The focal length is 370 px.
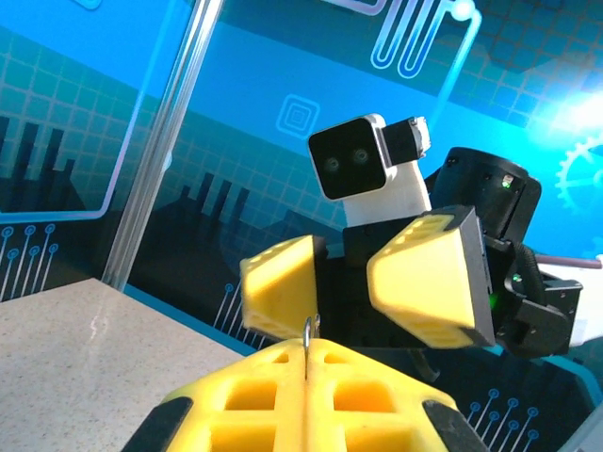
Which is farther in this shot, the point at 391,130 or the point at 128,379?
the point at 128,379

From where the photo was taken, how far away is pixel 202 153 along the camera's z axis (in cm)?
77.6

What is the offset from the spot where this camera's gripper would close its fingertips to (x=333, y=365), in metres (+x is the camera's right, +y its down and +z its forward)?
(0.005, -0.005, -0.018)

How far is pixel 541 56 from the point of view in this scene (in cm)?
63.0

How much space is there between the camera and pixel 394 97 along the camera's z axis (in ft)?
2.246

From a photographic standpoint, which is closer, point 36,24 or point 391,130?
point 391,130

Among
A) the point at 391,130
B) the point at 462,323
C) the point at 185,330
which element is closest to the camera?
the point at 462,323

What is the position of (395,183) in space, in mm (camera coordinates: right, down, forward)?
(52, -23, 202)

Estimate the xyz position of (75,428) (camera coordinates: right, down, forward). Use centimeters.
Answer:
(-26.4, 23.8, 42.4)

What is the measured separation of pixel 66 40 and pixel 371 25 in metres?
0.506

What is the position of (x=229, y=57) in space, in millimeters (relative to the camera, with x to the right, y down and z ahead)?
(-147, -343, 747)

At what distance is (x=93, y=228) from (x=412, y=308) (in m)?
0.746

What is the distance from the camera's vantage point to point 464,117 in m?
0.663

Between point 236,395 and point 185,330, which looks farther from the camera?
point 185,330

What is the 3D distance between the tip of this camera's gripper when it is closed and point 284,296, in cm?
8.1

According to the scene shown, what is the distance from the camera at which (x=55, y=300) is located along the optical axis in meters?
0.644

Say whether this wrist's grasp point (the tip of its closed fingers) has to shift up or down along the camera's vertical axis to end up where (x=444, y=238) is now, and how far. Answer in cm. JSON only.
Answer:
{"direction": "up", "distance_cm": 3.0}

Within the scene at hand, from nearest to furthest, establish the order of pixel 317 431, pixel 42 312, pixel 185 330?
pixel 317 431
pixel 42 312
pixel 185 330

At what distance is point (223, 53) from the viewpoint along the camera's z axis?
74.8cm

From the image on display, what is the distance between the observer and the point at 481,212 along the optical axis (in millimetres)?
242

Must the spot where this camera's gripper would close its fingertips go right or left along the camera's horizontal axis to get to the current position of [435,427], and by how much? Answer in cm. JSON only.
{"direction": "right", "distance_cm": 1.9}

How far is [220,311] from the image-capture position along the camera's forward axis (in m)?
0.793

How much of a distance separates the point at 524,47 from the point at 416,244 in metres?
0.693

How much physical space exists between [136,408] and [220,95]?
58.4 cm

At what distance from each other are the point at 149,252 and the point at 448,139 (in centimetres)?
66.7

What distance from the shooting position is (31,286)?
0.632 m

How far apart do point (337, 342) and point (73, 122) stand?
585mm
